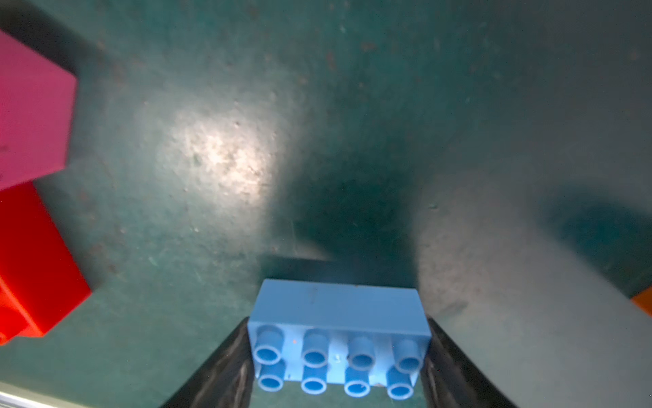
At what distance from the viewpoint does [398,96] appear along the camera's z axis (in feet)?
0.220

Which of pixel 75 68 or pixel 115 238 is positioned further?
pixel 115 238

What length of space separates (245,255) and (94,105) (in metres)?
0.066

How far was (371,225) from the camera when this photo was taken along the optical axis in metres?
0.085

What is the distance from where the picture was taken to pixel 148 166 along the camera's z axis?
0.079m

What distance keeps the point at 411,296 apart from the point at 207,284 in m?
0.086

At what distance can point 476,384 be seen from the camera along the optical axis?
0.063 meters

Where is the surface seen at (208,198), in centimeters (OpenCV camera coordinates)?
(-4.5, -0.1, 8.3)

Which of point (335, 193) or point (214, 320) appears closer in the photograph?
point (335, 193)

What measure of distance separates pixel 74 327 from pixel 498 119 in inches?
7.99

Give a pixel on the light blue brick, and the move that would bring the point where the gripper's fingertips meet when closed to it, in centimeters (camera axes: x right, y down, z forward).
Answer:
(336, 306), offset (0.1, -1.4, -1.2)

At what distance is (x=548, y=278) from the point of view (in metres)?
0.094

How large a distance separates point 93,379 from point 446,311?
0.200m

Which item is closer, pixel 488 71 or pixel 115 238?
pixel 488 71

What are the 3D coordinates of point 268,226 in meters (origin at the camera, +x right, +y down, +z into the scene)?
(-0.024, 0.009, 0.087)

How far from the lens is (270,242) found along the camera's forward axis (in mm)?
90

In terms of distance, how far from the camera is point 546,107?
0.067 meters

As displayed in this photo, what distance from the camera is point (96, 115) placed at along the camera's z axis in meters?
0.073
